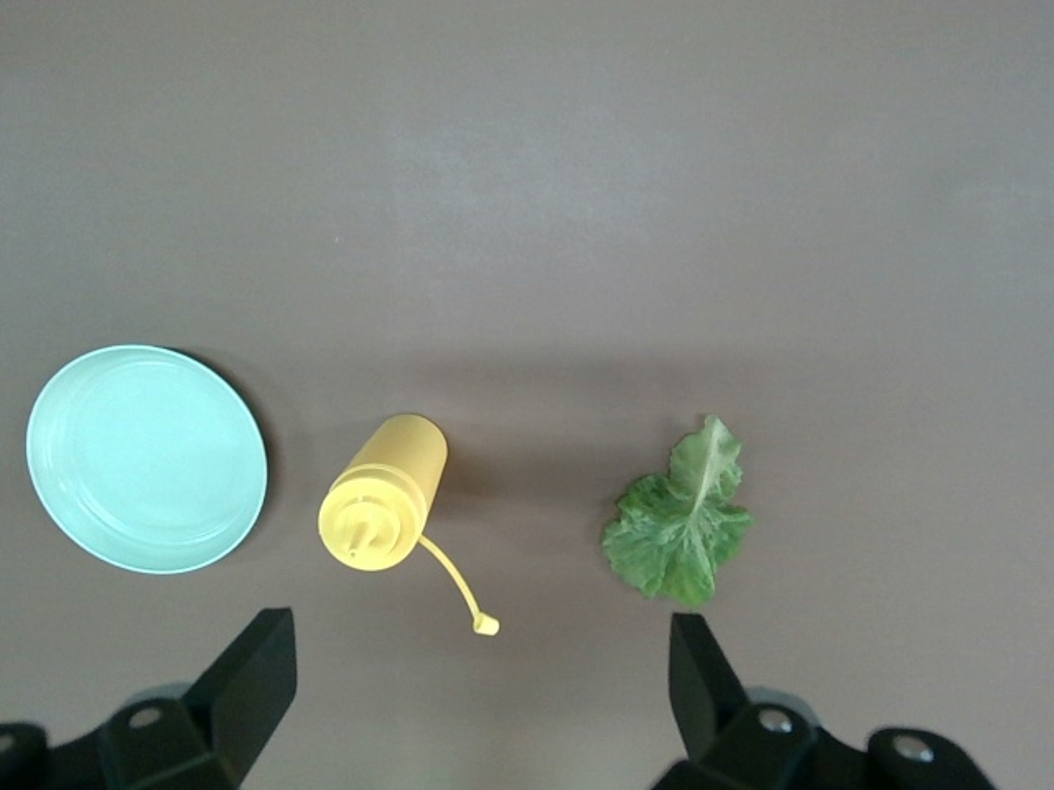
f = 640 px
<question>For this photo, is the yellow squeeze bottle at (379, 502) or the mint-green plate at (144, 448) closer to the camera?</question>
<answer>The yellow squeeze bottle.</answer>
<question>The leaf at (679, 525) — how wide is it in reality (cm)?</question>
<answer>Approximately 10.7 centimetres.</answer>
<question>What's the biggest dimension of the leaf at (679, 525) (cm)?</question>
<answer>Approximately 15.9 centimetres.</answer>
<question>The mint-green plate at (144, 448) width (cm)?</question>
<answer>Approximately 19.6 centimetres.</answer>
